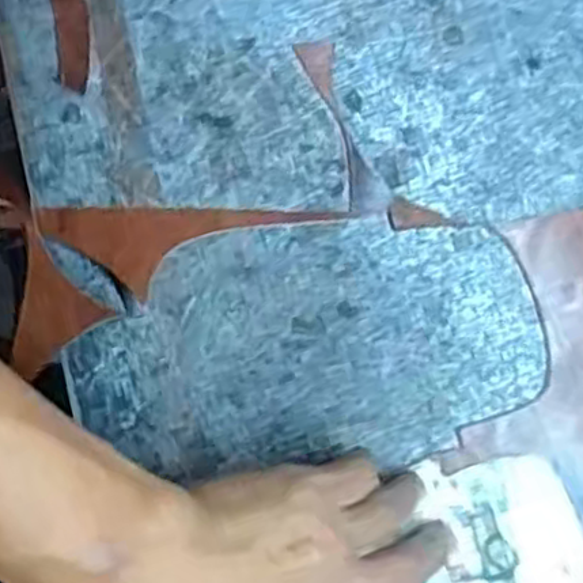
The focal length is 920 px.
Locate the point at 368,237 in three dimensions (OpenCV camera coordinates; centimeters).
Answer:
(3.6, -2.6, 43.7)

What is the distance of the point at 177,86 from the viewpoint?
1.414ft

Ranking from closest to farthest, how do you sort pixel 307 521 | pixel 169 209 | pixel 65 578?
pixel 65 578, pixel 307 521, pixel 169 209

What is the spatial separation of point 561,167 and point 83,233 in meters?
0.228

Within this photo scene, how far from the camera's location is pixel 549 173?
1.458 feet

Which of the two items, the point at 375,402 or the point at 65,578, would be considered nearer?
the point at 65,578

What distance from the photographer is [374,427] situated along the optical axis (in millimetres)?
436

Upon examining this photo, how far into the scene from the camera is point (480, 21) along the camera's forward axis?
44.4 centimetres

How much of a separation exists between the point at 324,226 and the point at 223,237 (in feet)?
0.157

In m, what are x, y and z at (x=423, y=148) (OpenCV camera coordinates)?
(0.062, -0.068, 0.440)

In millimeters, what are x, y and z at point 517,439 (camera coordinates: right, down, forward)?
(103, 67, 440)

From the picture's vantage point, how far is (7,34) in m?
0.418

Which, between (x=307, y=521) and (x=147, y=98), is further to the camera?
(x=147, y=98)

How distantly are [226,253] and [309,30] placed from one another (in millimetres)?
115

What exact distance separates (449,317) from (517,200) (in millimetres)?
64

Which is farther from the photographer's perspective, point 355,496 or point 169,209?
point 169,209

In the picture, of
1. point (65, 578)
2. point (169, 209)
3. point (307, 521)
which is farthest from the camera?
point (169, 209)

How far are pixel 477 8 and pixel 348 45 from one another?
65 millimetres

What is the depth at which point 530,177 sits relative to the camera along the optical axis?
443 millimetres

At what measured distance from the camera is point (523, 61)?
0.445 metres

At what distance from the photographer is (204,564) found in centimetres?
31.6

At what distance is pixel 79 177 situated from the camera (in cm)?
42.4

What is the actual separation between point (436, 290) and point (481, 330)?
1.09 inches
